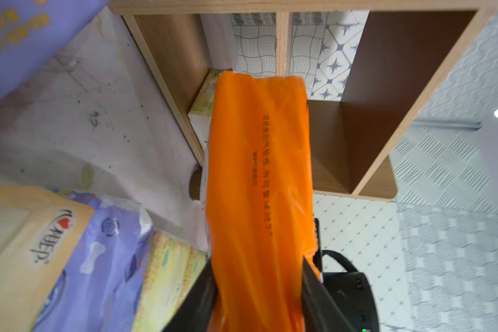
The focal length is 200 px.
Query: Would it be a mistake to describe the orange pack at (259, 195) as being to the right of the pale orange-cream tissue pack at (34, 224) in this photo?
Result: no
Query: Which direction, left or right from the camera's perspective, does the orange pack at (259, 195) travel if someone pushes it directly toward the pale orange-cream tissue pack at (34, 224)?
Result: left
